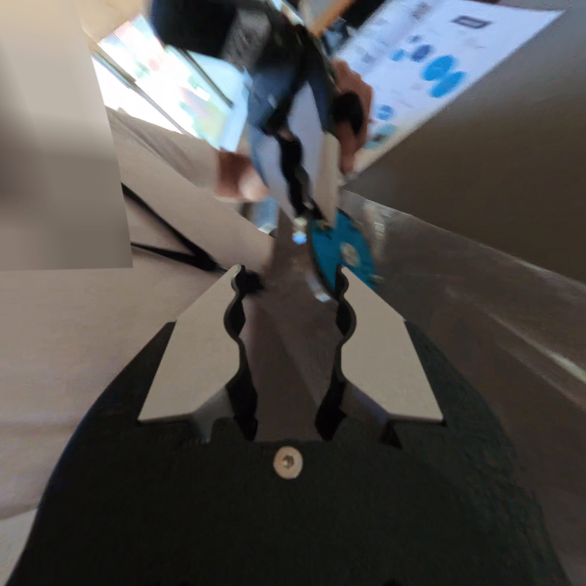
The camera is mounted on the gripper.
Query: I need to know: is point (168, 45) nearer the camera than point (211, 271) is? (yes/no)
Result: yes
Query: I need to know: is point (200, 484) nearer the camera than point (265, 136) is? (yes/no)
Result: yes
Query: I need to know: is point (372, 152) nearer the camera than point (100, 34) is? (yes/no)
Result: yes
